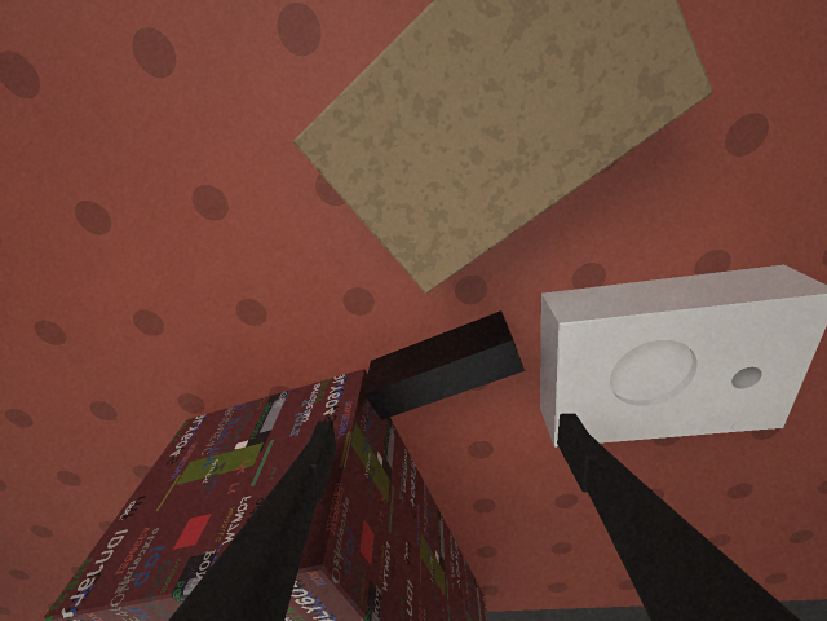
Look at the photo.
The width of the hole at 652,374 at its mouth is 3.1 cm.
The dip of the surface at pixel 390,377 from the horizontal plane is 89 deg.
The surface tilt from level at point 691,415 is 0 deg.
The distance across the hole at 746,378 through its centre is 1.0 cm.
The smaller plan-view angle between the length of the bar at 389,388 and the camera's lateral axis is 25 deg.
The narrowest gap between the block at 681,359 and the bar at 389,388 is 1.2 cm.
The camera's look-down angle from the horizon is 61 deg.
